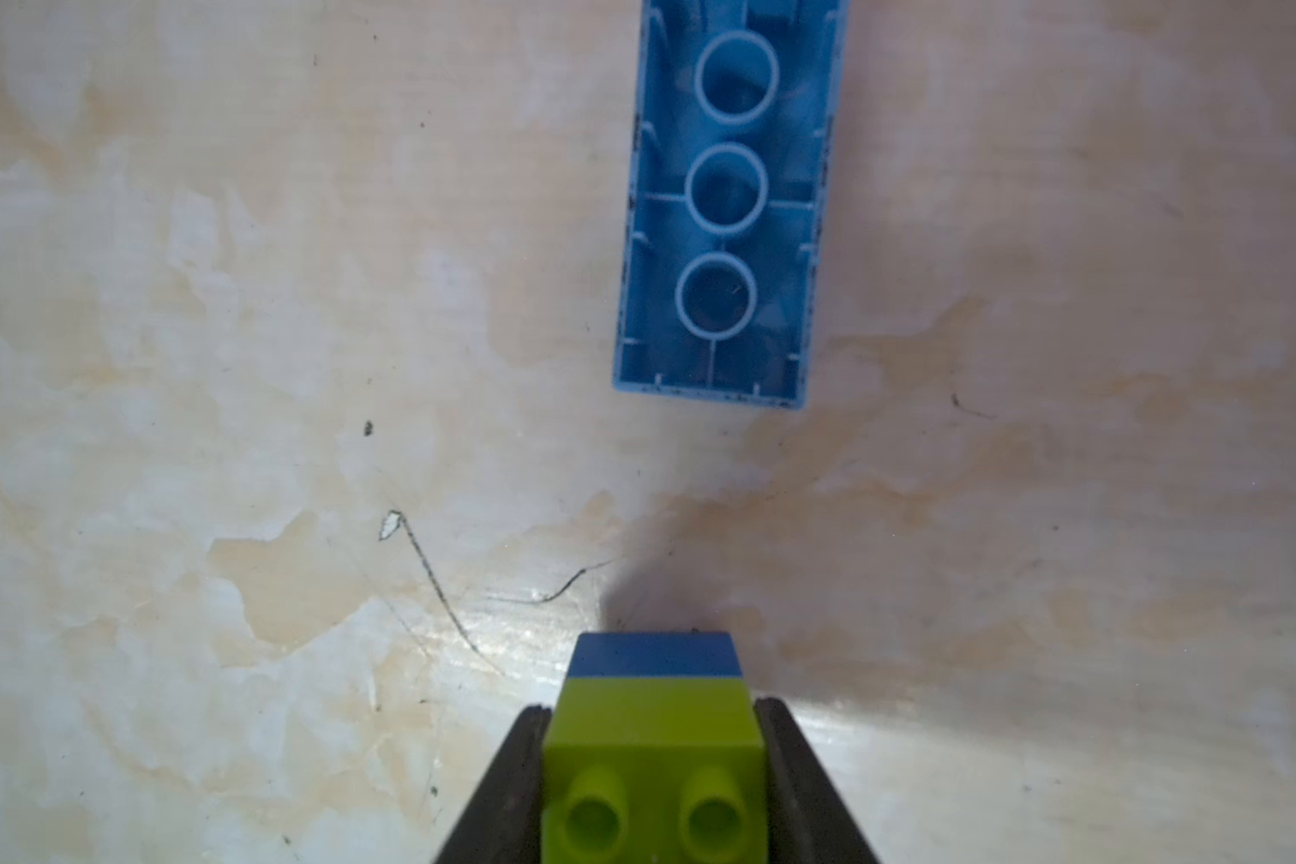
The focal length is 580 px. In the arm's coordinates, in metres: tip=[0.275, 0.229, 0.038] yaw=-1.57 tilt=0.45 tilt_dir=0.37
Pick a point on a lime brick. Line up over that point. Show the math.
Lime brick: at (654, 770)
Spot straight below the gripper: (658, 738)
Offset right in the image ≈ 0.002 m
Offset up in the image ≈ 0.006 m, ignoring height (the point only appears below the landing spot because of the viewpoint)
Image right, in the arm's axes = (cos(yaw), sin(yaw)) = (cos(-1.57), sin(-1.57)) = (0.001, -1.000)
Image up, in the arm's axes = (-sin(yaw), cos(yaw)) = (1.000, 0.001)
Move = offset right × image right + offset up × image up = 0.002 × (0.001, -1.000) + 0.006 × (1.000, 0.001) = (0.006, -0.002) m
Goal = tip + move = (0.275, 0.229) + (0.006, -0.002) = (0.281, 0.227) m
Length of the move = √(0.006² + (-0.002)²) = 0.006 m
Lined up to begin with (within 0.02 m)? 0.006 < 0.02, so yes
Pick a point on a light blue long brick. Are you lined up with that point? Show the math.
Light blue long brick: at (730, 182)
Spot straight below the gripper: (658, 738)
Offset right in the image ≈ 0.010 m
Offset up in the image ≈ 0.087 m
Image right, in the arm's axes = (cos(yaw), sin(yaw)) = (cos(-1.57), sin(-1.57)) = (0.001, -1.000)
Image up, in the arm's axes = (-sin(yaw), cos(yaw)) = (1.000, 0.001)
Move = offset right × image right + offset up × image up = 0.010 × (0.001, -1.000) + 0.087 × (1.000, 0.001) = (0.087, -0.010) m
Goal = tip + move = (0.275, 0.229) + (0.087, -0.010) = (0.362, 0.219) m
Length of the move = √(0.087² + (-0.010)²) = 0.088 m
Lined up (within 0.02 m)? 0.088 ≥ 0.02, so no
